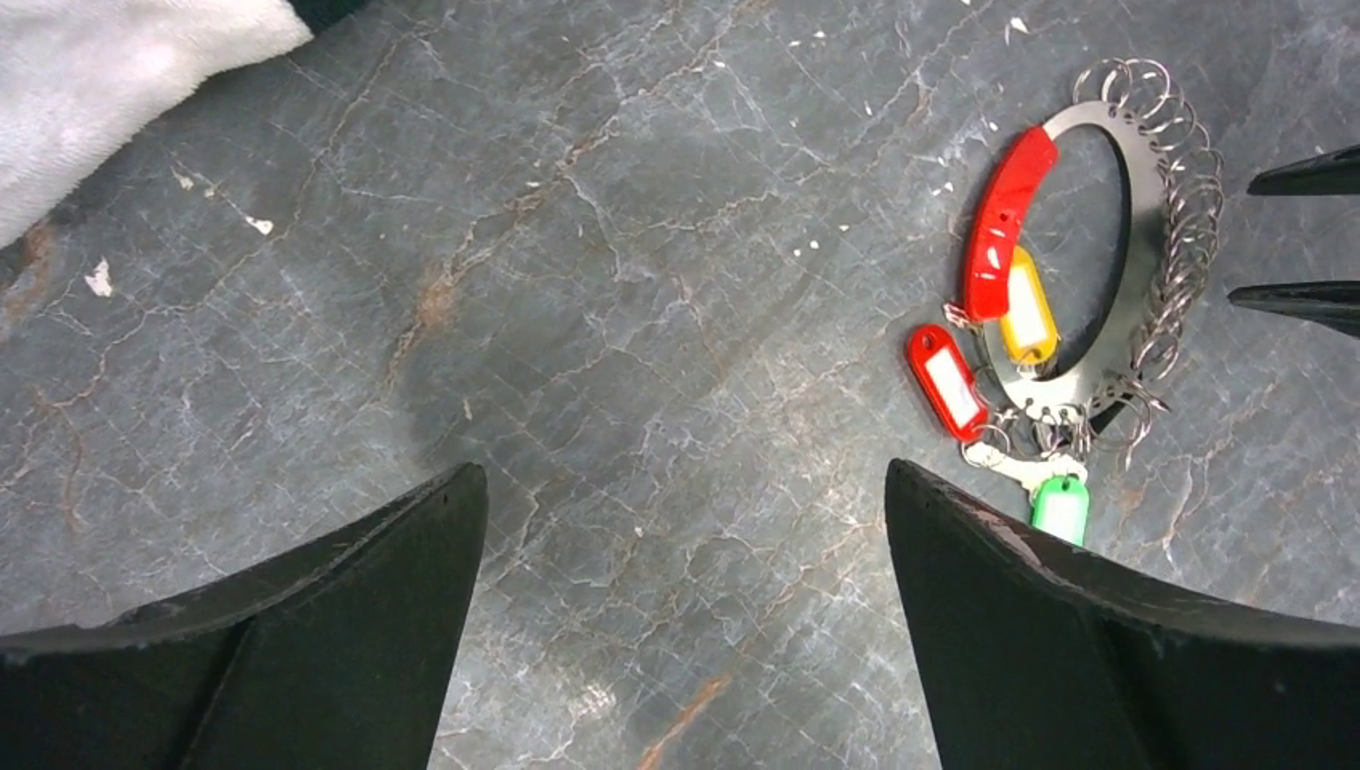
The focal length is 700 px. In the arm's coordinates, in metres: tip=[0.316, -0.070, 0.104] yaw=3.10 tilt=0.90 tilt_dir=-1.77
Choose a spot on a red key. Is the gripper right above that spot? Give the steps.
Red key: at (942, 372)
Where the gripper would land: (634, 441)
Error right in the image ≈ 0.116 m
Error up in the image ≈ 0.023 m
Image right, in the arm's axes = (cos(yaw), sin(yaw)) = (cos(3.10), sin(3.10)) = (-0.999, 0.042)
Image up, in the arm's axes = (-sin(yaw), cos(yaw)) = (-0.042, -0.999)
Move = error right × image right + error up × image up = 0.116 × (-0.999, 0.042) + 0.023 × (-0.042, -0.999) = (-0.117, -0.018) m
New position = tip + move = (0.316, -0.070) + (-0.117, -0.018) = (0.199, -0.088) m
Distance to move = √((-0.117)² + (-0.018)²) = 0.118 m
Lined up (within 0.02 m)? 0.118 ≥ 0.02, so no
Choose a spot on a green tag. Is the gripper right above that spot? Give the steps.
Green tag: at (1060, 498)
Where the gripper would land: (634, 441)
Error right in the image ≈ 0.170 m
Error up in the image ≈ -0.027 m
Image right, in the arm's axes = (cos(yaw), sin(yaw)) = (cos(3.10), sin(3.10)) = (-0.999, 0.042)
Image up, in the arm's axes = (-sin(yaw), cos(yaw)) = (-0.042, -0.999)
Move = error right × image right + error up × image up = 0.170 × (-0.999, 0.042) + (-0.027) × (-0.042, -0.999) = (-0.169, 0.034) m
New position = tip + move = (0.316, -0.070) + (-0.169, 0.034) = (0.147, -0.036) m
Distance to move = √((-0.169)² + 0.034²) = 0.172 m
Lined up (within 0.02 m)? 0.172 ≥ 0.02, so no
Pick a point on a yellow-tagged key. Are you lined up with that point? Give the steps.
Yellow-tagged key: at (1027, 324)
Where the gripper would land: (634, 441)
Error right in the image ≈ 0.152 m
Error up in the image ≈ 0.041 m
Image right, in the arm's axes = (cos(yaw), sin(yaw)) = (cos(3.10), sin(3.10)) = (-0.999, 0.042)
Image up, in the arm's axes = (-sin(yaw), cos(yaw)) = (-0.042, -0.999)
Move = error right × image right + error up × image up = 0.152 × (-0.999, 0.042) + 0.041 × (-0.042, -0.999) = (-0.154, -0.035) m
New position = tip + move = (0.316, -0.070) + (-0.154, -0.035) = (0.162, -0.105) m
Distance to move = √((-0.154)² + (-0.035)²) = 0.158 m
Lined up (within 0.02 m)? 0.158 ≥ 0.02, so no
